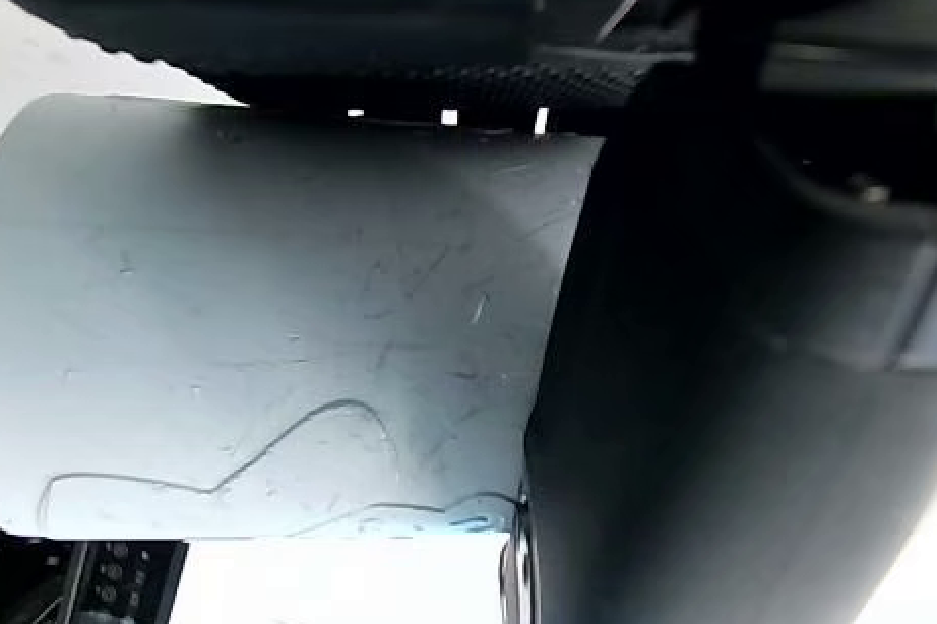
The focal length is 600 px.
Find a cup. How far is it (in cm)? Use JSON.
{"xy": [265, 334], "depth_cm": 7.6}
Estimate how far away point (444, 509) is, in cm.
7.9
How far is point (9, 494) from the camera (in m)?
0.077
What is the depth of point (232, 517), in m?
0.079
